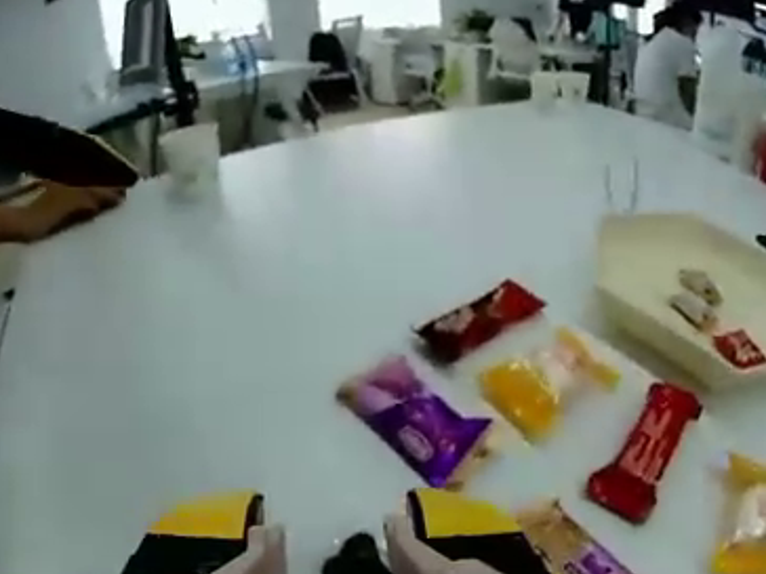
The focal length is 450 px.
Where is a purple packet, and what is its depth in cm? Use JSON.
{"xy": [419, 425], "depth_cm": 19.8}
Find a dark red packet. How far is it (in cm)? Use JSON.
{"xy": [461, 331], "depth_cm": 25.4}
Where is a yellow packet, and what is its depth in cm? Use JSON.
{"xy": [531, 385], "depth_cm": 20.7}
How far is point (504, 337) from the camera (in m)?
0.26
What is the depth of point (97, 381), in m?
0.26
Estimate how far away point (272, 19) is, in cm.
424.6
